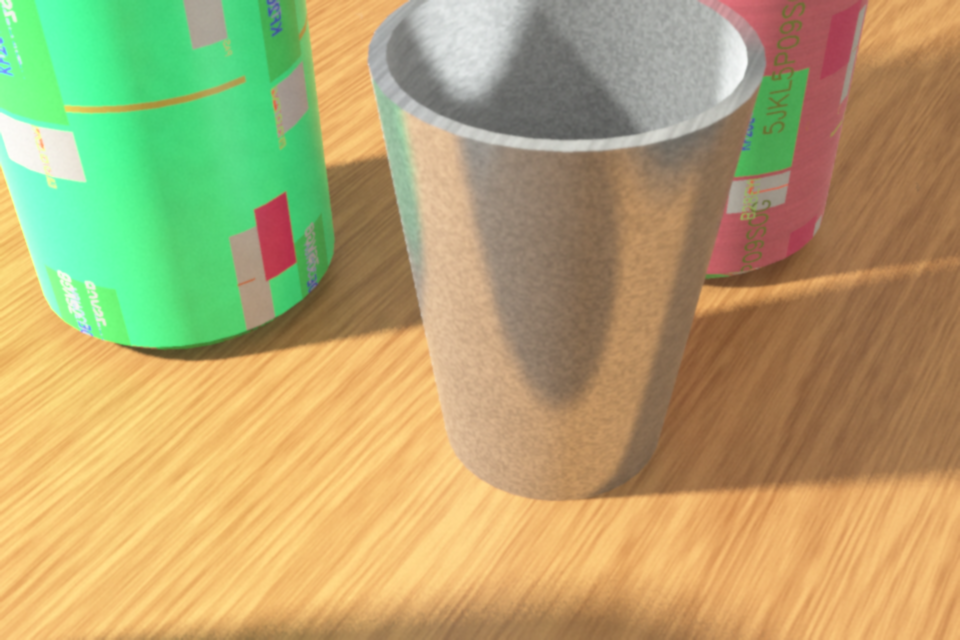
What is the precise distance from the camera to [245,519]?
228mm

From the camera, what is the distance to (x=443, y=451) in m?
0.24

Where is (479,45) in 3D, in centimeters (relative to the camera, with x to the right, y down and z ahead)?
(0.0, -5.2, 21.8)

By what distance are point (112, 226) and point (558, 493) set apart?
10.6 cm

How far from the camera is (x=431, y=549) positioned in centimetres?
22.2

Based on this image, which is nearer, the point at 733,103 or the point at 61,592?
the point at 733,103

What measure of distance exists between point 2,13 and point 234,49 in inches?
1.65

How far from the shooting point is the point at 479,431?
0.22 m

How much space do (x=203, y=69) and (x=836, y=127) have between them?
0.471 feet

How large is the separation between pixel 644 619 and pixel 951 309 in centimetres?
11.9

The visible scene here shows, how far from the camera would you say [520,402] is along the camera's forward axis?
0.21m

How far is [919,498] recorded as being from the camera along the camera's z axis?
22.9 centimetres

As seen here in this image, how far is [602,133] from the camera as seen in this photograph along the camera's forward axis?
0.756 ft

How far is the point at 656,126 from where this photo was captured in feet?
0.73

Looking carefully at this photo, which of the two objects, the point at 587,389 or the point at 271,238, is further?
the point at 271,238

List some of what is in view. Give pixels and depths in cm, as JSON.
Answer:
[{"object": "cup", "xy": [560, 226], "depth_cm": 17.7}]

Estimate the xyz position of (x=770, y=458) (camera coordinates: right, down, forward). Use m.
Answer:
(0.060, 0.029, 0.238)

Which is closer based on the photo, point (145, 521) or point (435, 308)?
point (435, 308)
